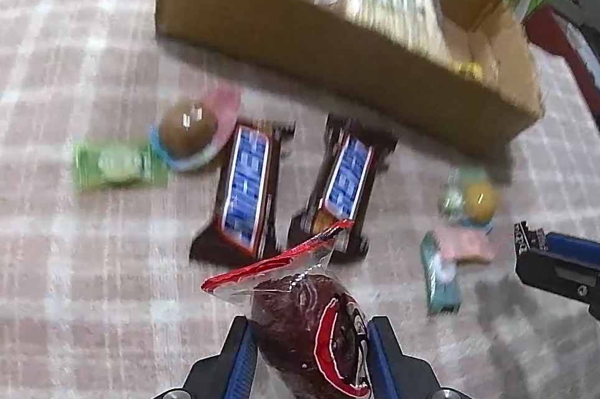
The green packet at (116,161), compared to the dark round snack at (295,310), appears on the left side in the image.
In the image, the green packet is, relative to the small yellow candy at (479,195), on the left.
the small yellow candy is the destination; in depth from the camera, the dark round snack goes farther
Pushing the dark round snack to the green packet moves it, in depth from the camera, farther
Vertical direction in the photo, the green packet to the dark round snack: down.
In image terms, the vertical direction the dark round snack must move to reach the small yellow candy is up.
